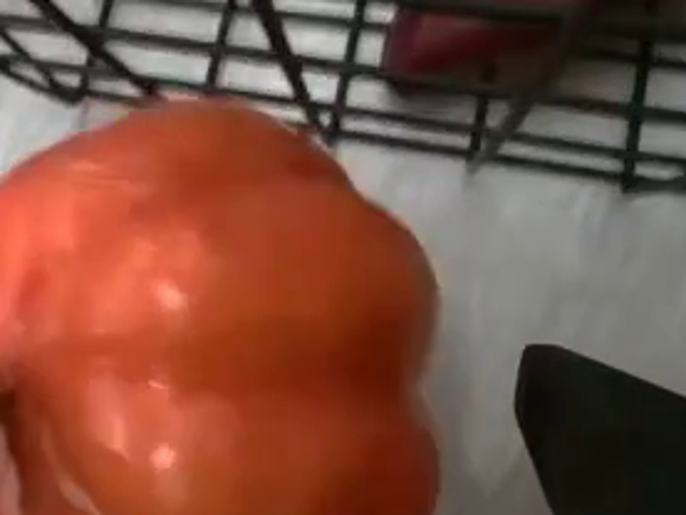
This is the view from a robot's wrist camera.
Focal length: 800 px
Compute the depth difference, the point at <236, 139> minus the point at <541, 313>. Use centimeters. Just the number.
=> -6.2
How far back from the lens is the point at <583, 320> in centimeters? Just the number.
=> 16.5
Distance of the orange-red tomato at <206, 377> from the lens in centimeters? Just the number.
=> 8.5
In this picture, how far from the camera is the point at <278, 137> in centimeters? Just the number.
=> 10.6
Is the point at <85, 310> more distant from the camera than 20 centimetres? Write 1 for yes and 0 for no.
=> 0
